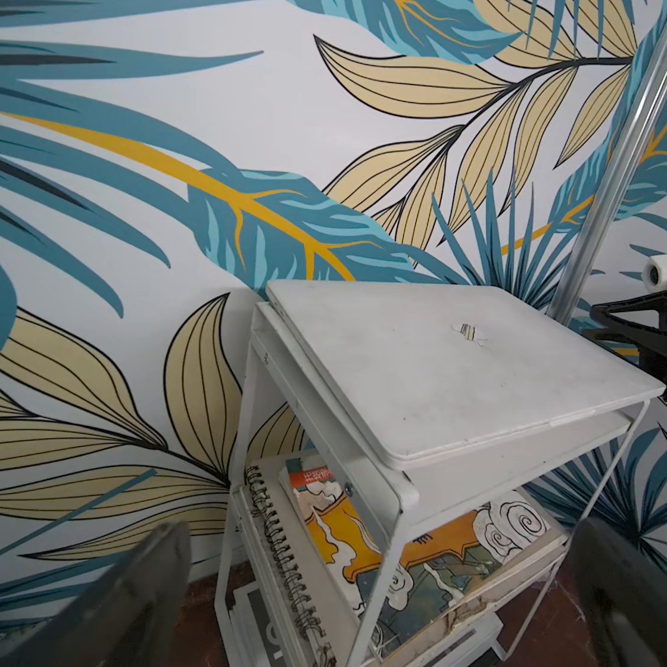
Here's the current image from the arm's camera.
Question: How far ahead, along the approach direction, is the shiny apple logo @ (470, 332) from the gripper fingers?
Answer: Approx. 24.5 cm.

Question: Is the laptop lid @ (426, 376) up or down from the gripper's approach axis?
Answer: Down.

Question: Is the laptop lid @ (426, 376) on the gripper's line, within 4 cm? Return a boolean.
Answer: False

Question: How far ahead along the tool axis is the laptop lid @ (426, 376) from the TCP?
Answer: Approx. 15.9 cm.

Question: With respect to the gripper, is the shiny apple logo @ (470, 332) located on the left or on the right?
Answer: Right.

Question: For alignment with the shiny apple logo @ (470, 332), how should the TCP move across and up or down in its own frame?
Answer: 8.2 cm to the right, then 8.7 cm down.

